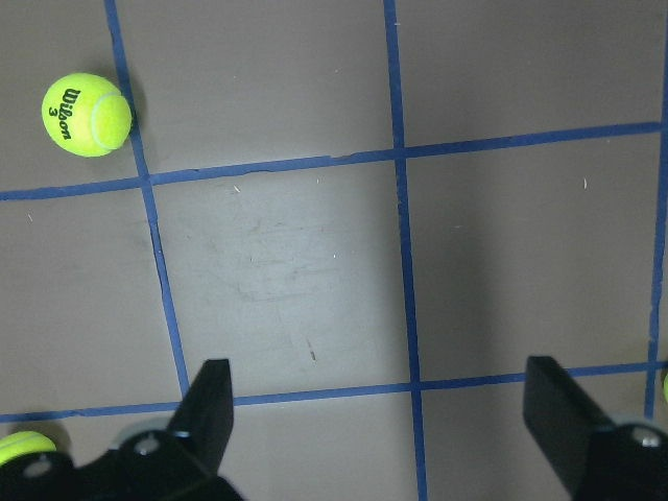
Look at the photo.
> What's the camera depth reading for the surface at (215, 390)?
12.6 cm
> Which would the camera see as farther away: the surface at (176, 429) or the surface at (139, 206)?
The surface at (139, 206)
> What's the range from the camera to the surface at (420, 96)?
43.5 cm
> Could you estimate how far the surface at (172, 476) is from the camera?
8.7 cm
> how far between the surface at (215, 390) and the surface at (176, 429)
1.9 cm
> How far does the camera sit from the surface at (602, 460)?
9.7 cm
